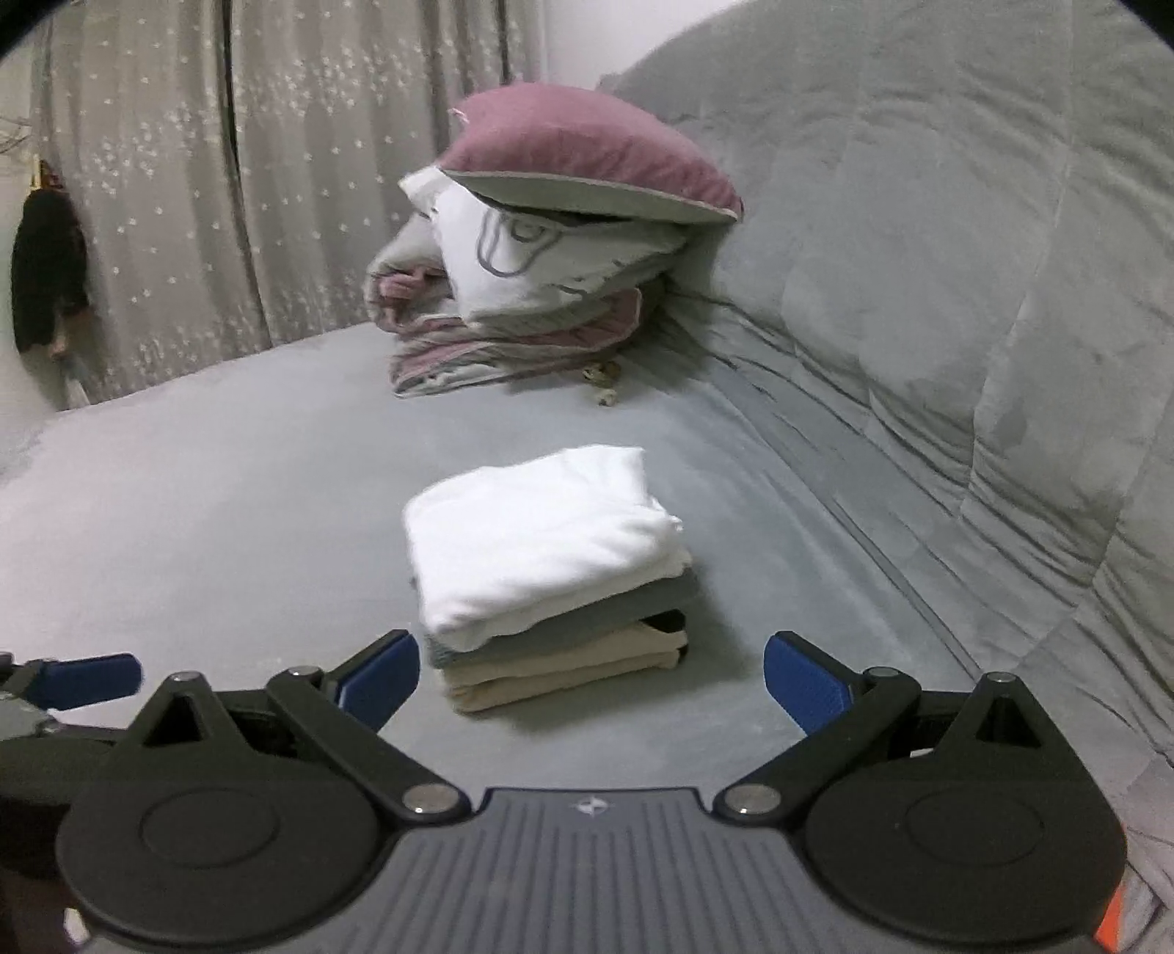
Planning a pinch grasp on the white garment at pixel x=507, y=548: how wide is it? 17.5 cm.
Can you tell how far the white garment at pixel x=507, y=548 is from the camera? 36.1 cm.
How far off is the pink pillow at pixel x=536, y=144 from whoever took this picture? 57.0 cm.
